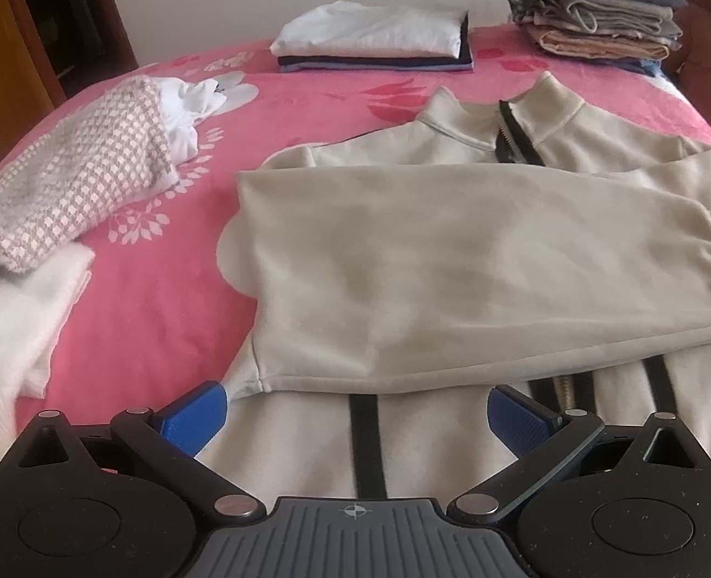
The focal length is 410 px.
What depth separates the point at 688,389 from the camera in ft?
0.594

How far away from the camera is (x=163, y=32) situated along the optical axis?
1.400m

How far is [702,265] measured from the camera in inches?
8.70

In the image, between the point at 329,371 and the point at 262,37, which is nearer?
the point at 329,371

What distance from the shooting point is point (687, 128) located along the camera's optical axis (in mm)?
351

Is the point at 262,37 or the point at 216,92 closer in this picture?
the point at 216,92

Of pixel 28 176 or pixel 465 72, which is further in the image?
pixel 465 72

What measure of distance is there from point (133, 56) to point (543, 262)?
2042 mm

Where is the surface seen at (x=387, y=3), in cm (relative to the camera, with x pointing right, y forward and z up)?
(11.7, 123.1, 104.7)

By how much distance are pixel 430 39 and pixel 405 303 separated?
1.433ft

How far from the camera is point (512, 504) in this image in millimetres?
60

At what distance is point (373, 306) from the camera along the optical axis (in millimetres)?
247

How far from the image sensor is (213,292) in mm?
287

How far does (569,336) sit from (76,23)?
2.865 metres

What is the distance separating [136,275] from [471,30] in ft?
2.219

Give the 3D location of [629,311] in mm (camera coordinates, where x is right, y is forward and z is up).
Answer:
(171, 214, -14)

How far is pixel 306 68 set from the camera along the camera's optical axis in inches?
21.98

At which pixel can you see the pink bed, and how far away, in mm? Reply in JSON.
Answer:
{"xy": [165, 270], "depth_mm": 311}
